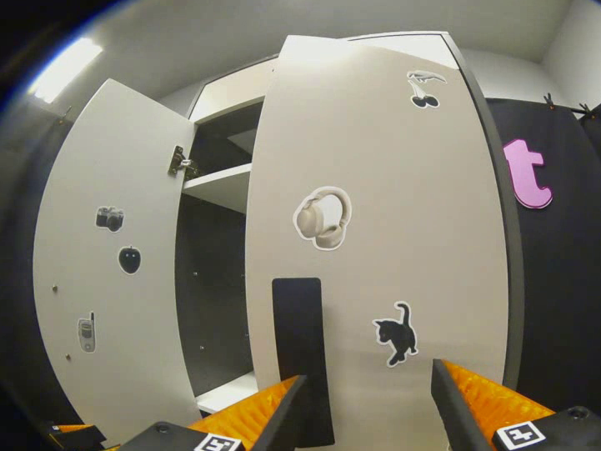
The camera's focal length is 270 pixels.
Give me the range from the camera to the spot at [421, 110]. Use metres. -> 0.257 metres.
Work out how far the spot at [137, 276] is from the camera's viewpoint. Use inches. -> 13.0 inches.
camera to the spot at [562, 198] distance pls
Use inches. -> 20.5 inches.
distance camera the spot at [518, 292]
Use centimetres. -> 18.4 centimetres.
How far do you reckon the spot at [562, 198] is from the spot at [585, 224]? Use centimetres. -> 12.6 centimetres.
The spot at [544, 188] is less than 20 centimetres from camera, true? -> No.
